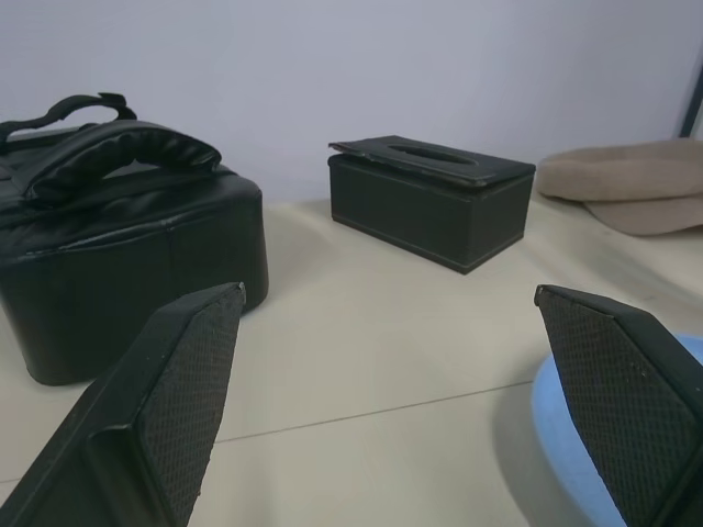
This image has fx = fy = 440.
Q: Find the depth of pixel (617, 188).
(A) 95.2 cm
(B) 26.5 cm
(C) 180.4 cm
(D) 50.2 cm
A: D
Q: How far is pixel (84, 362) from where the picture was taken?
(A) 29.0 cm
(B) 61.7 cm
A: A
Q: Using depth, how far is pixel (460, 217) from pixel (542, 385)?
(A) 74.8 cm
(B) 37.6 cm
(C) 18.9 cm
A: C
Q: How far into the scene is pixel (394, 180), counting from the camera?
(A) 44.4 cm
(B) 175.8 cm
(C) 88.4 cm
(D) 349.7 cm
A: A
